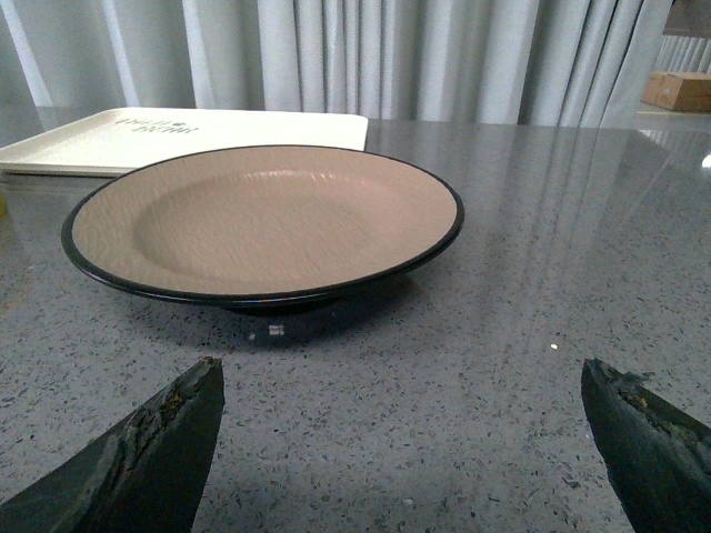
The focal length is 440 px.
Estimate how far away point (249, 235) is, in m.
0.286
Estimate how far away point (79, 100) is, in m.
0.740
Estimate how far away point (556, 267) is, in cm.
29.9
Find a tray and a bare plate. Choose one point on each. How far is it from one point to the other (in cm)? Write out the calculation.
Tray: at (109, 143), depth ≈ 54.5 cm
Bare plate: at (258, 227), depth ≈ 29.6 cm
Offset in the image plane ≈ 27.3 cm
Depth offset = 54.5 - 29.6 = 24.9 cm
Distance = √(offset in the image plane² + depth offset²) = √(27.3² + 24.9²) = 36.9 cm
